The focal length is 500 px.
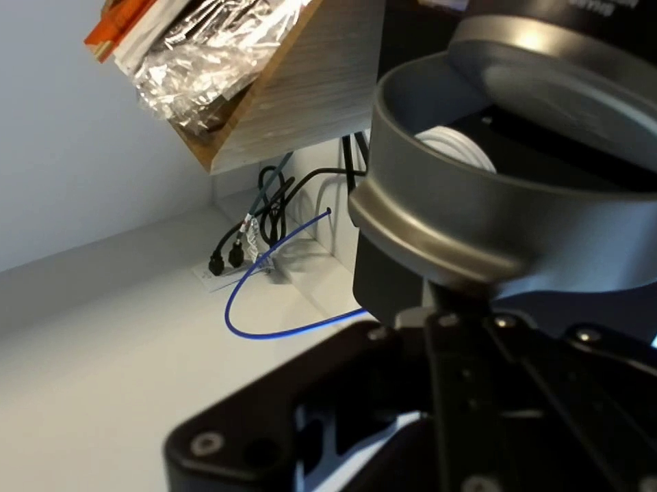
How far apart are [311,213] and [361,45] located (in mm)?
648

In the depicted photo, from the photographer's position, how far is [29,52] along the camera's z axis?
70.6 centimetres

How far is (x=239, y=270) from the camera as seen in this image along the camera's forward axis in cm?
94.7

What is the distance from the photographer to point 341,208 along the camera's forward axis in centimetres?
91.7

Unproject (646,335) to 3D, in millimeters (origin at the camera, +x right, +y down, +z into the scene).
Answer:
(153, 43, 234)

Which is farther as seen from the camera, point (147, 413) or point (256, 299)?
point (256, 299)

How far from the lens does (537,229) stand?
12.5cm

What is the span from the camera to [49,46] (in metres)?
0.72

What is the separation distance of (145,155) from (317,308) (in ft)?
1.35

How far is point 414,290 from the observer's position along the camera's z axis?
354mm

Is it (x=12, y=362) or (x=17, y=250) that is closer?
(x=12, y=362)

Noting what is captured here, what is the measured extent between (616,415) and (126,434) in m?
0.74

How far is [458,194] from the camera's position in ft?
0.43

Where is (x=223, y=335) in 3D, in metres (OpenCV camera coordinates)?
(-0.174, 0.150, 0.845)

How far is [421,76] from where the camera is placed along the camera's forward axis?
18.4 cm

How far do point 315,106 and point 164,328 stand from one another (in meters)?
0.58

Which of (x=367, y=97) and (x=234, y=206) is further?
(x=234, y=206)
